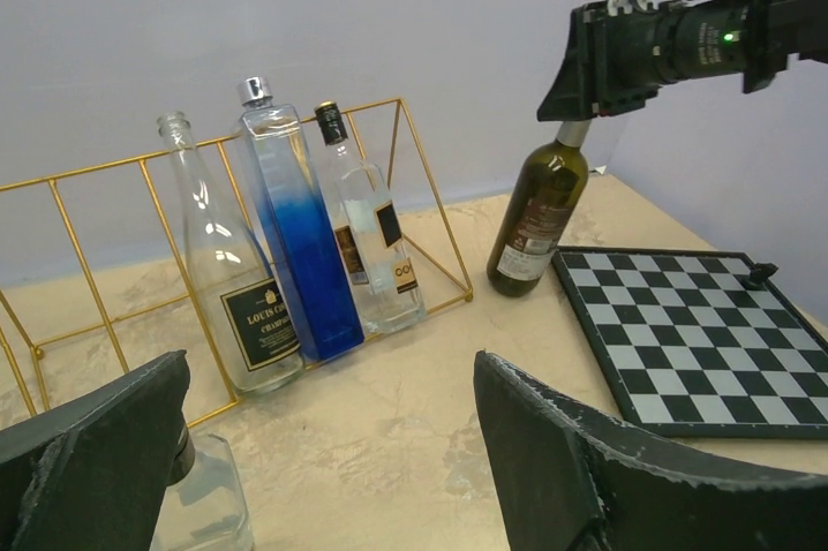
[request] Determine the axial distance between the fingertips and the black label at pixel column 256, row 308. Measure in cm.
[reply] 22.6cm
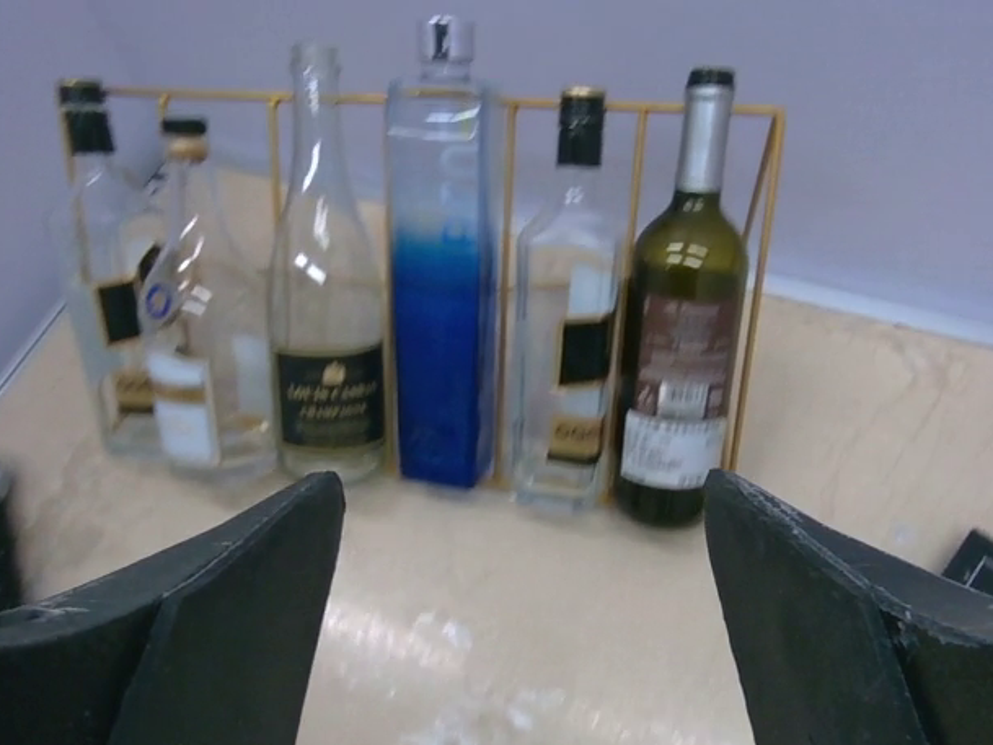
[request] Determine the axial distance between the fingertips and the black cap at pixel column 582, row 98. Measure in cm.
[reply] 34.2cm
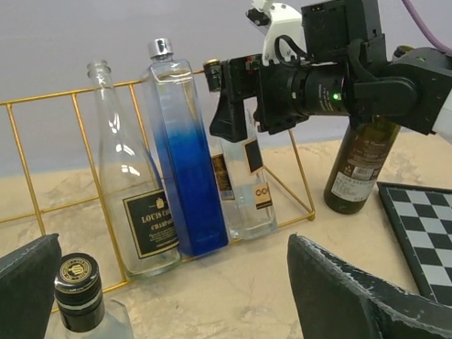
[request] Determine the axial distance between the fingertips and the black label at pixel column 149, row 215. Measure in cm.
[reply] 22.3cm
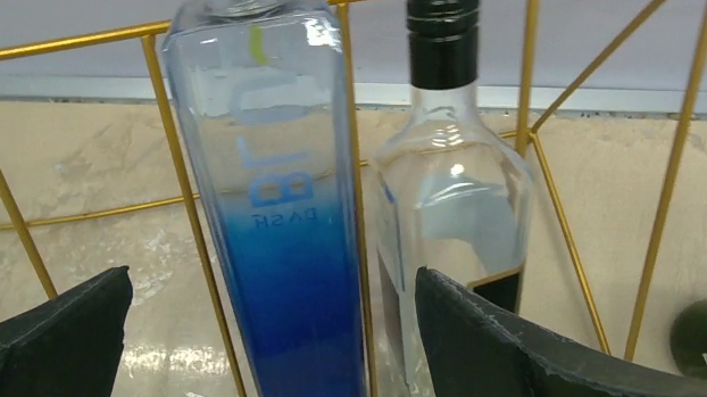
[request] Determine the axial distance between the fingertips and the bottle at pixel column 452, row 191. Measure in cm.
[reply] 6.2cm
